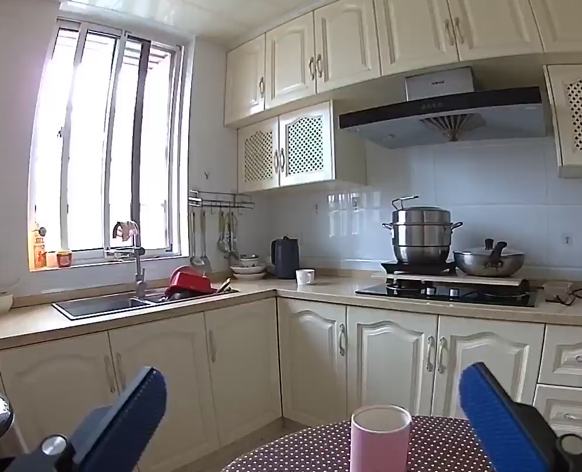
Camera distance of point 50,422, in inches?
About 34.5in from the camera.
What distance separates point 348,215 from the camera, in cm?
Roughly 217.0cm from the viewpoint.
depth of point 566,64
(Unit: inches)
39.4in or so.
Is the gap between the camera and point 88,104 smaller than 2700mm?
Yes.
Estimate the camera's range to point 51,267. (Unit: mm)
Roughly 1464mm from the viewpoint.
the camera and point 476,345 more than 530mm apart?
Yes.
